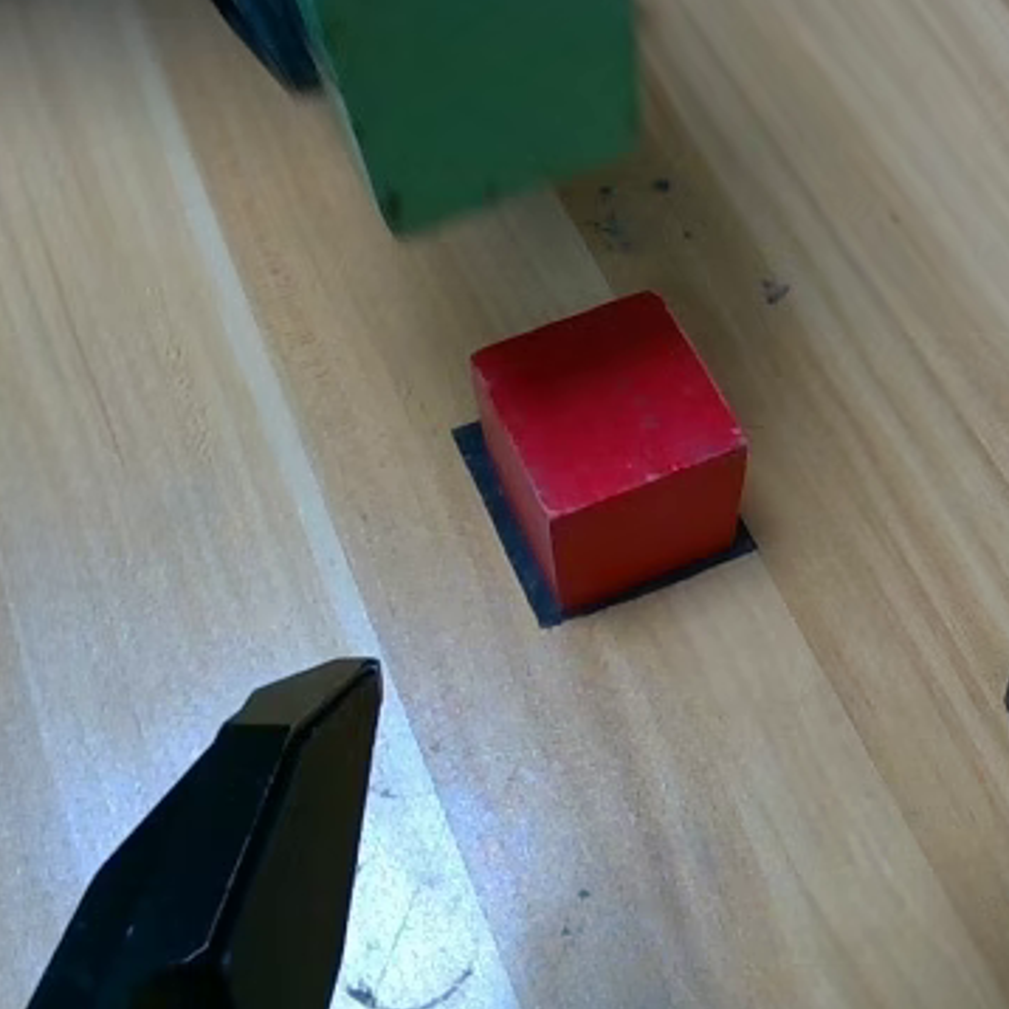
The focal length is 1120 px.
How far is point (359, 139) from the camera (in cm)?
14.7
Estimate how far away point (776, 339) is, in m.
0.261
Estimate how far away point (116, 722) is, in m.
0.224
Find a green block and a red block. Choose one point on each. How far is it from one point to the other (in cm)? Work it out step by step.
Green block: at (483, 83), depth ≈ 14.7 cm
Red block: at (613, 438), depth ≈ 20.4 cm
Difference in the image plane ≈ 4.1 cm
Depth difference = 20.4 - 14.7 = 5.7 cm
Distance = sqrt(difference in the image plane^2 + depth difference^2) = sqrt(4.1^2 + 5.7^2) = 7.0 cm
